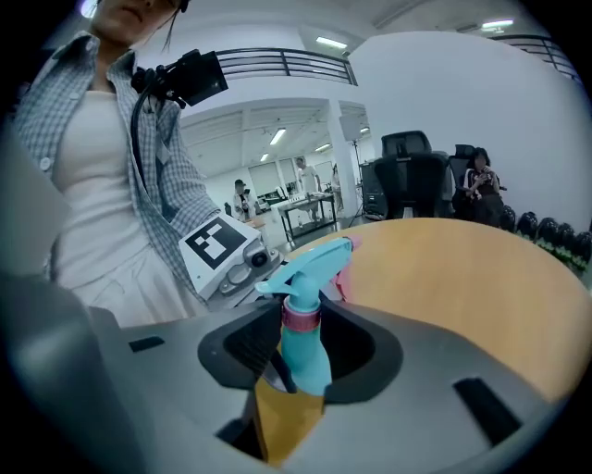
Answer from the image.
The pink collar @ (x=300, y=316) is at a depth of 4 inches.
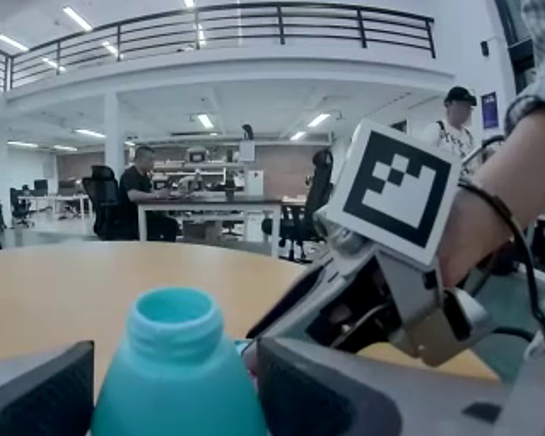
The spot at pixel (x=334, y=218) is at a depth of 6 inches.
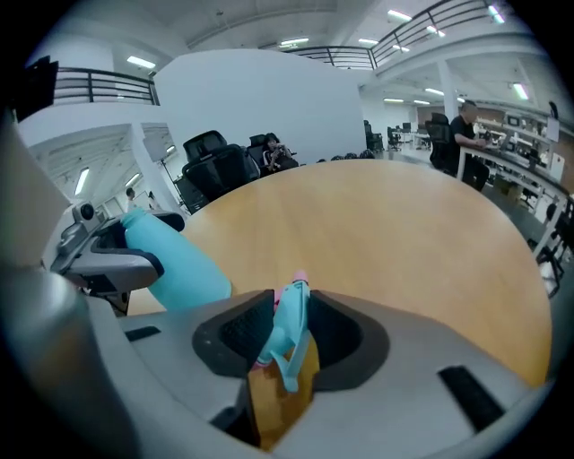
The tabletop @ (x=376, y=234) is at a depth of 8 inches.
